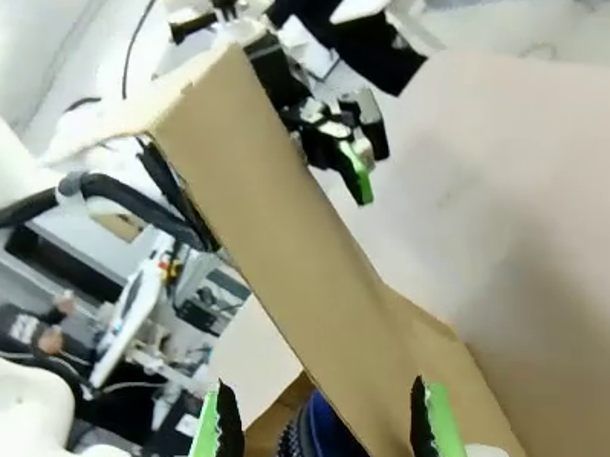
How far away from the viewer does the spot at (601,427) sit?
0.25 m.
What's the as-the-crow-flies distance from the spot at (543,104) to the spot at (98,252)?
5.59 m.
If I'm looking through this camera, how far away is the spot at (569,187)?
0.38 m.
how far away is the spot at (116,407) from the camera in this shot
2.19 m.
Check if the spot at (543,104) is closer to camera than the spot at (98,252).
Yes.
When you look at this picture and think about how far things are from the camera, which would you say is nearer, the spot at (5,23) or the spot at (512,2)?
The spot at (512,2).
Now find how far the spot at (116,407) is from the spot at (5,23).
2.73 m.
